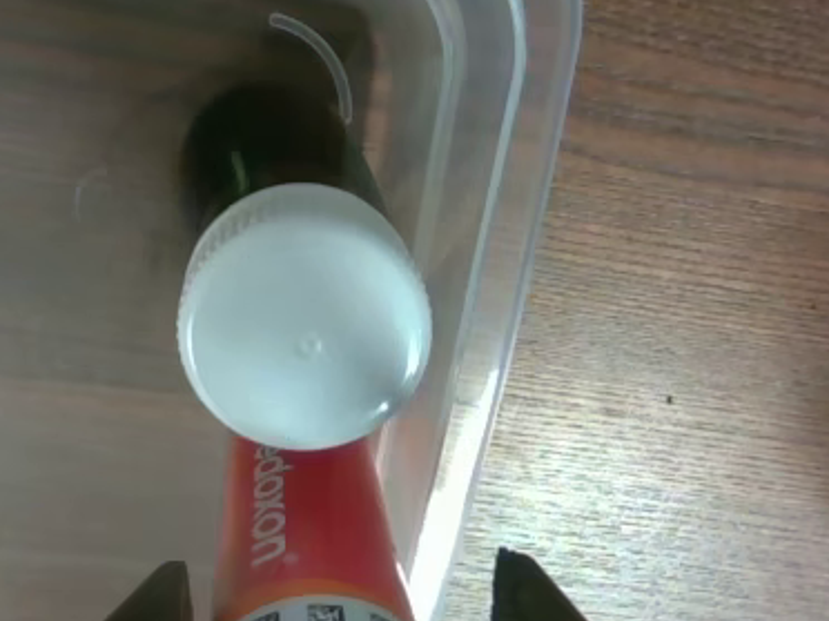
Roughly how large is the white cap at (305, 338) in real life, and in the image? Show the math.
Real size ≈ 3.1 cm
Edges: (305, 185), (305, 448)
Size in pixels = 448 - 185 = 263 px
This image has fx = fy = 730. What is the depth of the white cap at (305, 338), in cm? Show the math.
Distance from the camera = focal length × real size / size in pixels = 730 × 3.1 / 263 = 8.6 cm
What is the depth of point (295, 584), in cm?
8.3
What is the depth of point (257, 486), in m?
0.105
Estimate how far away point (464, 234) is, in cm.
19.8
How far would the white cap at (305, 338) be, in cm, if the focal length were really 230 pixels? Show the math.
Distance from the camera = focal length × real size / size in pixels = 230 × 3.1 / 263 = 2.7 cm
